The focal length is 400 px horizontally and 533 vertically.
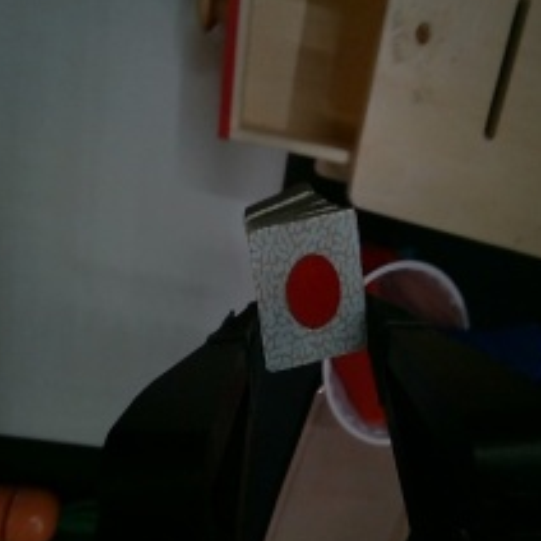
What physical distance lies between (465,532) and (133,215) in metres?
0.31

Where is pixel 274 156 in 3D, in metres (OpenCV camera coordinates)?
(0.003, -0.071, 0.336)

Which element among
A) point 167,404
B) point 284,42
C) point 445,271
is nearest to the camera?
point 167,404

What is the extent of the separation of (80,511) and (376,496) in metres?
0.29

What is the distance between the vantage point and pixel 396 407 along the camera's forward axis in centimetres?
11.4

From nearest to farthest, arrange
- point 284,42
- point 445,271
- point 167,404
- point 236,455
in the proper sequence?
point 167,404 < point 236,455 < point 284,42 < point 445,271

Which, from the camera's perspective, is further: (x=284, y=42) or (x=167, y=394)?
(x=284, y=42)

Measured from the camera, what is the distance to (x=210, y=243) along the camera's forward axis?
351mm

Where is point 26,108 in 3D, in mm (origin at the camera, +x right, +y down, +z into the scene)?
(-187, -93, 312)

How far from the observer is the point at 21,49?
30.3cm

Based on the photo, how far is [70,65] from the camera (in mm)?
309

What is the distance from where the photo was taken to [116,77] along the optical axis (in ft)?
1.03

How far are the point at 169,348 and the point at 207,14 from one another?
213 millimetres

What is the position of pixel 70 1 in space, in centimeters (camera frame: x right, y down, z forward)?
(-14.8, -14.9, 30.0)

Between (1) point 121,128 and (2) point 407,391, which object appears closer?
(2) point 407,391

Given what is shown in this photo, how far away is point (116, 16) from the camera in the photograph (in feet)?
1.00

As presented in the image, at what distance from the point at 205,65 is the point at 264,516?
0.32m

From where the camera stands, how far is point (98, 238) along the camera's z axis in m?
0.34

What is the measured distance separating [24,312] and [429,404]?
357mm

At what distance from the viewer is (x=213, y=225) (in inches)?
13.69

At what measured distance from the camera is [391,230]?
35.1 cm

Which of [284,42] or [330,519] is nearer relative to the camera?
[284,42]

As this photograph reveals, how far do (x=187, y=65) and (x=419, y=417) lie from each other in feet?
0.93
